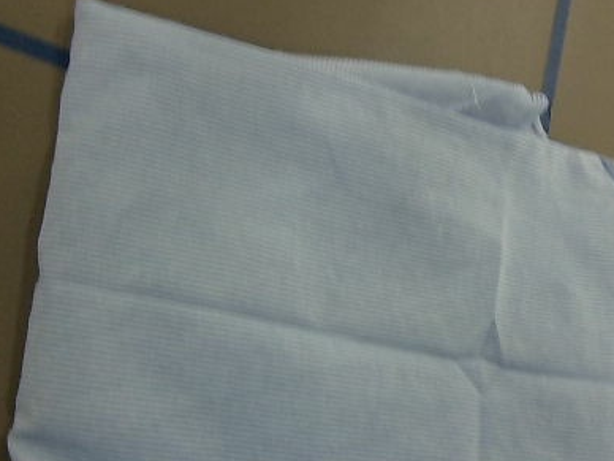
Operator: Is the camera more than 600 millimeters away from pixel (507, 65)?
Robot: No.
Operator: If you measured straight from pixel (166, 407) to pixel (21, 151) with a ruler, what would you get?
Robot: Roughly 13.8 centimeters.
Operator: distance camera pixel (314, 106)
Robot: Roughly 39.3 centimeters.
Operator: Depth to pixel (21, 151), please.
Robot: Roughly 35.4 centimeters.
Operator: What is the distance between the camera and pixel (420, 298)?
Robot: Roughly 39.2 centimeters.
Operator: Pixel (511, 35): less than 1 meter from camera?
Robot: Yes.
